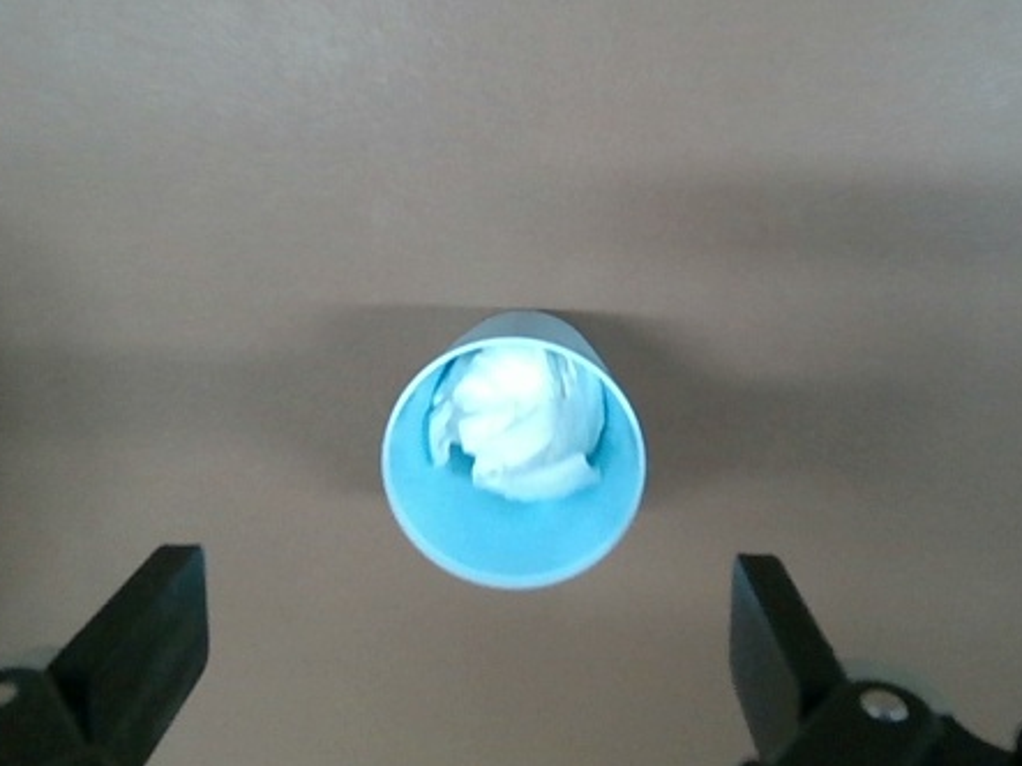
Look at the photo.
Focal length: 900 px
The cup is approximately eighty-six millimetres in width.
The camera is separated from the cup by two hundred eighty-five millimetres.
